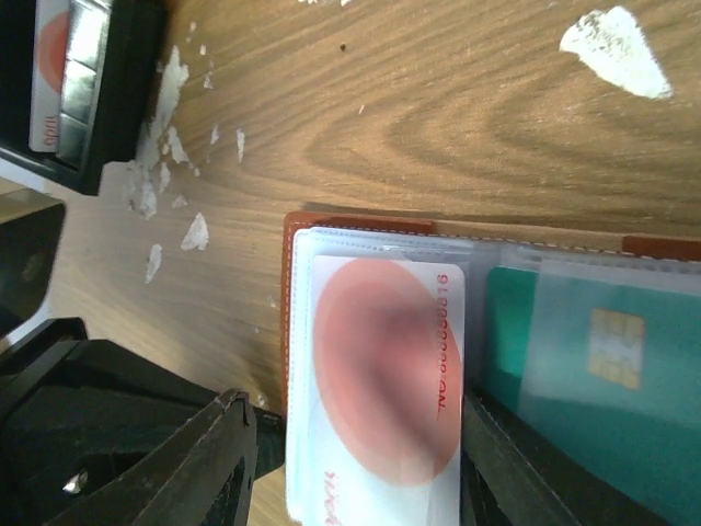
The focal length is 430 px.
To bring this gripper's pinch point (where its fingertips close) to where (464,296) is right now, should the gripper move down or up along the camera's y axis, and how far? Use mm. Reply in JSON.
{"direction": "up", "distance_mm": 26}

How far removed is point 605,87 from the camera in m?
0.077

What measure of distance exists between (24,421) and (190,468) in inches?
3.50

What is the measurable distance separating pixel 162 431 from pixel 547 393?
4.38 inches

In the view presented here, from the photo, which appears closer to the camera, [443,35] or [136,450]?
[443,35]

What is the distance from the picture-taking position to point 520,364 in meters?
0.087

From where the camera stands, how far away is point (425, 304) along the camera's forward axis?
0.095 metres

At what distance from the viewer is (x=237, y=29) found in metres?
0.174

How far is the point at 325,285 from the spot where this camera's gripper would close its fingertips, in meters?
0.036

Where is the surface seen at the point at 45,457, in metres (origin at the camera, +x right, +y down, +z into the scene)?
(-0.087, 0.055, 0.120)

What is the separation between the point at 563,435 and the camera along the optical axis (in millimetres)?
81

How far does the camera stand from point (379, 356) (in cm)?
10.4

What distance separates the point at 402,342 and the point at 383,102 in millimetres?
65

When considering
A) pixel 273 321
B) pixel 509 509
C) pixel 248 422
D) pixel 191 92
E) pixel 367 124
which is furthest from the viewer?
pixel 191 92

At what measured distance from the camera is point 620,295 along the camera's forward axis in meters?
0.074

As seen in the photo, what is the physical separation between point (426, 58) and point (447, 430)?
0.088 metres

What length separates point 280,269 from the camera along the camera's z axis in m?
0.157

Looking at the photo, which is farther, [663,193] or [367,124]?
[367,124]

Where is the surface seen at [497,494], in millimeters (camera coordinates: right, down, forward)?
(24, 39, 71)

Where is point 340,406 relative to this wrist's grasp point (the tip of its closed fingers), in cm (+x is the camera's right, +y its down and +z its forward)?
(-0.4, 0.5, 1.9)

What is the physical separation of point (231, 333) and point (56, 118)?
162 mm

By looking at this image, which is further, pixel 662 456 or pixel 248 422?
pixel 248 422

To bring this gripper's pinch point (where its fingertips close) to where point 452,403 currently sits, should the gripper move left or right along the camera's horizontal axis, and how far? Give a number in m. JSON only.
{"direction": "right", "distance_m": 0.021}

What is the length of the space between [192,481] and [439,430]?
0.172ft

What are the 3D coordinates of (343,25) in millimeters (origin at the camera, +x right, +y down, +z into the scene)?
(-3, -71, 127)

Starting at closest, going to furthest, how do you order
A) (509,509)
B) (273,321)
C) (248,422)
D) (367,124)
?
1. (509,509)
2. (248,422)
3. (367,124)
4. (273,321)

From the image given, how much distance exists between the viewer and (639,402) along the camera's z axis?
2.83 inches
